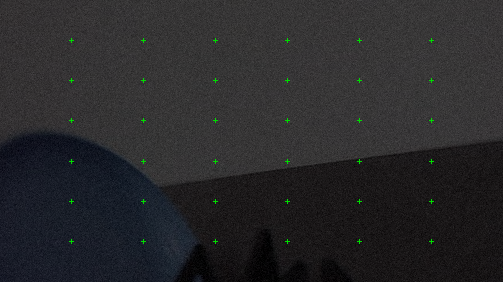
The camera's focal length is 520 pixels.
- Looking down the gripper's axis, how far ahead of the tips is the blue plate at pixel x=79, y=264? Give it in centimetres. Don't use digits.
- Twenty centimetres
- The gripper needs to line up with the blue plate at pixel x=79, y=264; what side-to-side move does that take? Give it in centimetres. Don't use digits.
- Sixteen centimetres left
